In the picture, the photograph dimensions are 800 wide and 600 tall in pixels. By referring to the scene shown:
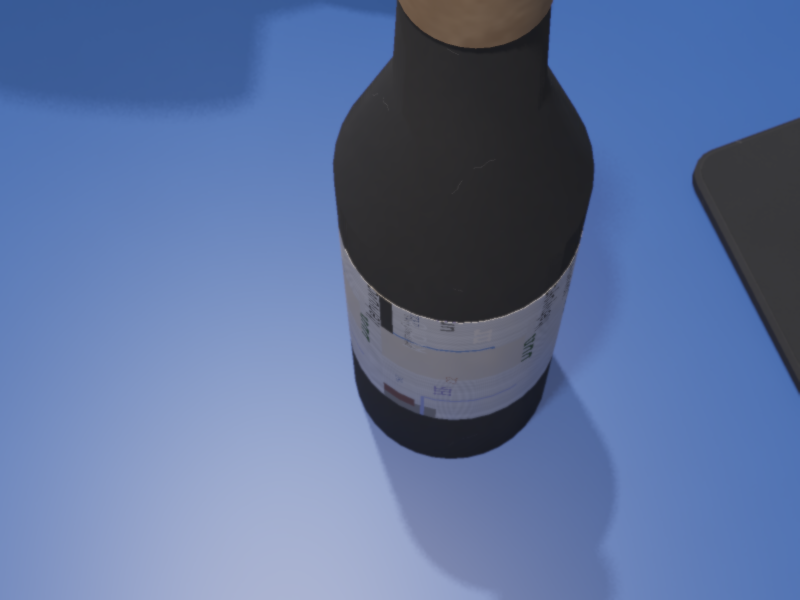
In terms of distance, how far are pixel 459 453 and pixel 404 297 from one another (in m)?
0.118

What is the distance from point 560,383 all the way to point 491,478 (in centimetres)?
3.7

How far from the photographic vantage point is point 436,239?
1.109 ft

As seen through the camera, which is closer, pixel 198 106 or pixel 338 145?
pixel 338 145

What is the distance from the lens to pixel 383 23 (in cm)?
53.3

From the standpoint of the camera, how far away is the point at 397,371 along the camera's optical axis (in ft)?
1.360

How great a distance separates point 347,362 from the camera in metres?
0.488

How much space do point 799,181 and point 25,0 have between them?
0.267m

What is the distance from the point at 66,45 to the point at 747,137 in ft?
0.752

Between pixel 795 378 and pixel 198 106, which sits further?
pixel 198 106

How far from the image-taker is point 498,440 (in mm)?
470

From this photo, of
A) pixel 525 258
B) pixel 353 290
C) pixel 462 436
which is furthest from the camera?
pixel 462 436

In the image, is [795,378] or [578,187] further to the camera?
[795,378]

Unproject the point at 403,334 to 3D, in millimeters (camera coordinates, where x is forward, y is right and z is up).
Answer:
(386, 1, -9)

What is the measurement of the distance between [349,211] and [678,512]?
0.565 ft

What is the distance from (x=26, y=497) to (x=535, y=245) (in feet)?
0.671

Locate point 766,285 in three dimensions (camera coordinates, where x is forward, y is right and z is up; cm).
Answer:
(48.7, 11.4, 0.5)

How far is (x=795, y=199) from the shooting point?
0.498 meters

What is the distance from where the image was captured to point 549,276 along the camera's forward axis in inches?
14.29

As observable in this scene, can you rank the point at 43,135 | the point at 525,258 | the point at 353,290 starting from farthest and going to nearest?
the point at 43,135 → the point at 353,290 → the point at 525,258

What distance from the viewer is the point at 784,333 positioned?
48.1 centimetres

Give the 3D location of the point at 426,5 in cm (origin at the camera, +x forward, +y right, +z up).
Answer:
(27.6, 0.5, 5.2)

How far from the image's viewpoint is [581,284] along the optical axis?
1.631 feet
